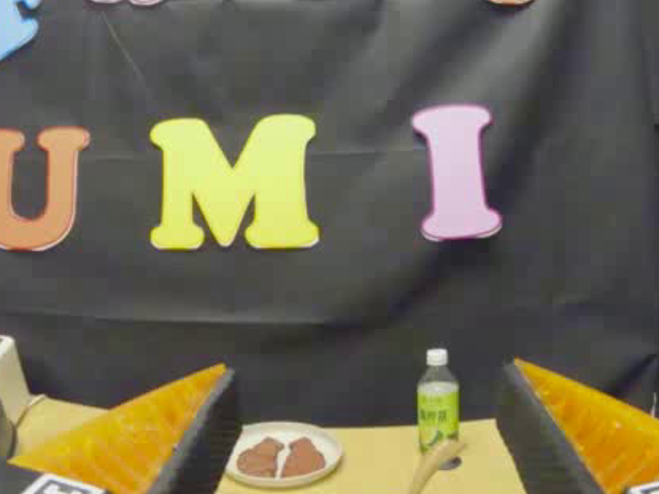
1. Guess how far the surface at (426, 204) is from the lens. Report lengths in centimeters. Answer in JSON.
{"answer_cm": 103.3}
2. The surface at (561, 245) or the surface at (34, 437), farther from camera? Answer in JSON.
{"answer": "surface at (561, 245)"}
3. Quick one: depth of the surface at (472, 469) in centimeters? Answer in JSON.
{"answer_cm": 72.0}
4. How much distance separates the camera from the surface at (305, 207) in centimeters? Answer in JSON.
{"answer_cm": 105.6}
5. I need to know if the surface at (326, 269) is closer than 80 centimetres to the camera. Answer in JSON.
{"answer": false}
6. What's the range from the camera to the surface at (186, 356) in centimeters? Answer in JSON.
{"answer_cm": 106.6}
